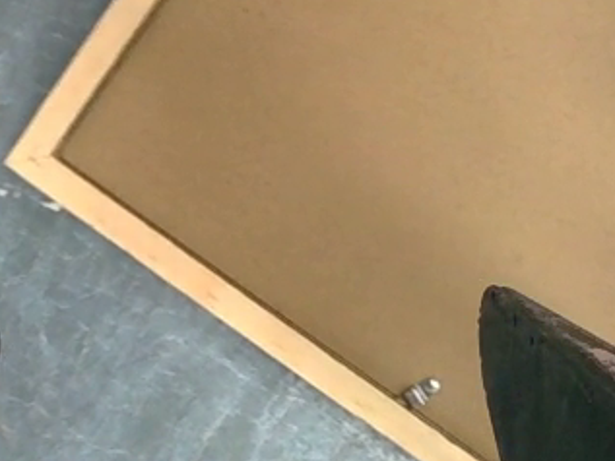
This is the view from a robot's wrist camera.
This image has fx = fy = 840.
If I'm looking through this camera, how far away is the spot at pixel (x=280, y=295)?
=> 14 inches
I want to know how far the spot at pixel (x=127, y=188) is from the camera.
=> 14 inches
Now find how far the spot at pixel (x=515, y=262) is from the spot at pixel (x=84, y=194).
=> 7 inches
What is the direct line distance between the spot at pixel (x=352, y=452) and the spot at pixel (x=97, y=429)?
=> 4 inches
